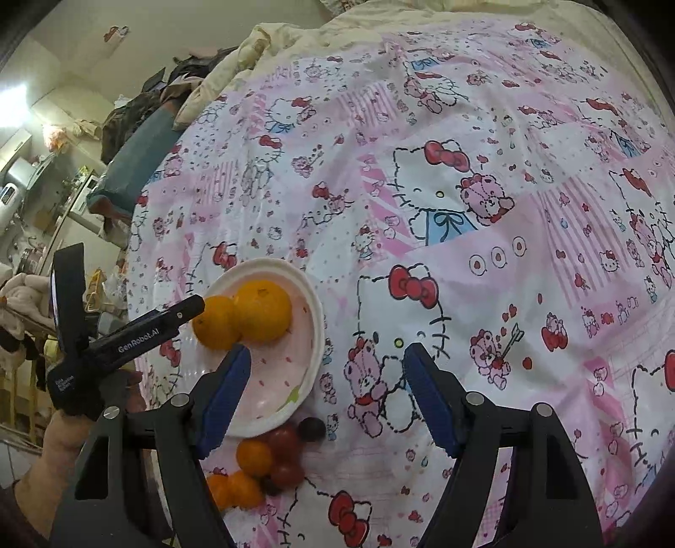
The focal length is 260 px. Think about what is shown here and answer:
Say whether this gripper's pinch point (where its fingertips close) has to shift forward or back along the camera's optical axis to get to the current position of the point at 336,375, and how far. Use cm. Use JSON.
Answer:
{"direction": "forward", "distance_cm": 9.1}

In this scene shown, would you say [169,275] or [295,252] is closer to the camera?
[295,252]

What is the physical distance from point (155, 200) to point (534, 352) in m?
0.621

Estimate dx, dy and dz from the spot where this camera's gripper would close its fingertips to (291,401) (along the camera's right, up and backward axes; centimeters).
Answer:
(-3.2, -7.0, -8.1)

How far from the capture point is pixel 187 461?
48mm

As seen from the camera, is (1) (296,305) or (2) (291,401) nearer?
(2) (291,401)

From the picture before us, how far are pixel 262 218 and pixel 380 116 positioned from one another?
224 millimetres

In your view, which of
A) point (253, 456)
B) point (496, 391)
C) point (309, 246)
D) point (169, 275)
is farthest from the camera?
point (169, 275)

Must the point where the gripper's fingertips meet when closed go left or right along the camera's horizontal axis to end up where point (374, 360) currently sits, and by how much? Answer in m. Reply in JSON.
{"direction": "right", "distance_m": 0.037}

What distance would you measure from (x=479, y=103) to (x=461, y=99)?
0.083 ft

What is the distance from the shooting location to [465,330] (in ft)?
0.609

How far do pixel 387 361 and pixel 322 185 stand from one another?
0.714 ft

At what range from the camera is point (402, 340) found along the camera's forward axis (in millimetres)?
194

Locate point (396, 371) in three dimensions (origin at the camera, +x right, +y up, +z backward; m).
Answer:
(0.054, -0.071, -0.190)

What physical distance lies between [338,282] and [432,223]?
0.353 feet

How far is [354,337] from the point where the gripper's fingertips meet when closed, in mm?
98

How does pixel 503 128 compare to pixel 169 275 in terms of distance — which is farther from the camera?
pixel 169 275

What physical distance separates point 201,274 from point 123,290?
1.777m

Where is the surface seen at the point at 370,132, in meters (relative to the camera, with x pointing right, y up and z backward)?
(0.060, 0.205, -0.316)

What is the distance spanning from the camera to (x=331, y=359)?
230 millimetres

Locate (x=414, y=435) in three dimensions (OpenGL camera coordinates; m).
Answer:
(0.067, -0.120, -0.167)

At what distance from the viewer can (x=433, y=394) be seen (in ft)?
0.254

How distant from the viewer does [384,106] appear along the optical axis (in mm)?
316

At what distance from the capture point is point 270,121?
0.414m

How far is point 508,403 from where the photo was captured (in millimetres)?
144

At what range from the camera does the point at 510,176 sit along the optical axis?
0.186 meters

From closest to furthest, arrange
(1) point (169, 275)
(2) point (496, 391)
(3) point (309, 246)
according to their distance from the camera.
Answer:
(2) point (496, 391)
(3) point (309, 246)
(1) point (169, 275)
